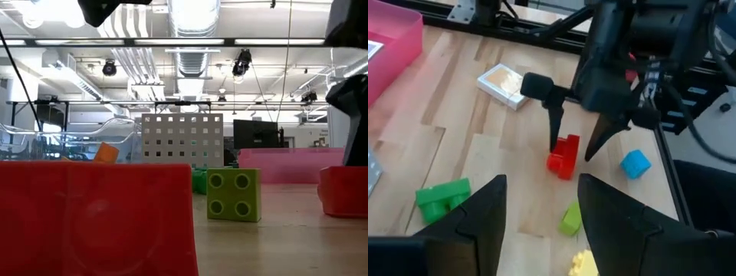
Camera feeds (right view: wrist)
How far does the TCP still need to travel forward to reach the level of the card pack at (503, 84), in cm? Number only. 35.8
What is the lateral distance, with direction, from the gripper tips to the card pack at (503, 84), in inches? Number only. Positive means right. -1.8
